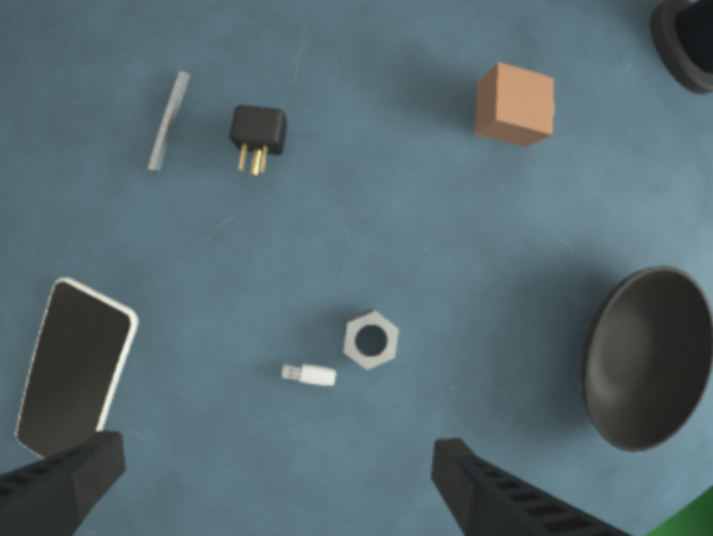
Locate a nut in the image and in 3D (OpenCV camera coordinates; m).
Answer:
(375, 354), at (0.013, 0.054, 0.282)

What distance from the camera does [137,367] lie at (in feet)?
0.922

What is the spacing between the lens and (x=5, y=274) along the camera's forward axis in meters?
0.269

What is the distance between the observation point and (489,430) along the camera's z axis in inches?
11.95

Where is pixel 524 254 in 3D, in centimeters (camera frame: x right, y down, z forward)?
(11.7, -1.1, 30.1)

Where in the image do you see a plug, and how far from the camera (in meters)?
(310,374), 0.279 meters

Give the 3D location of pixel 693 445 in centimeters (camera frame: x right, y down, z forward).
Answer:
(32.5, 15.2, 32.4)

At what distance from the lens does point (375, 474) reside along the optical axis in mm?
298

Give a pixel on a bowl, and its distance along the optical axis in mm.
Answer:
(647, 357), 310 mm

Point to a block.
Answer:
(514, 105)

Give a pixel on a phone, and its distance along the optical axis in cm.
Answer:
(73, 367), 26.9 cm

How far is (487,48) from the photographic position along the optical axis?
294mm

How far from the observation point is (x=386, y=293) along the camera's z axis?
0.963 ft

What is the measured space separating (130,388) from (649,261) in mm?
403

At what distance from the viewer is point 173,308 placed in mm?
282

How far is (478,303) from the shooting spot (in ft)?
0.982

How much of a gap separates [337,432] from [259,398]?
5.8 cm

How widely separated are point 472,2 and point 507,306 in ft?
0.730
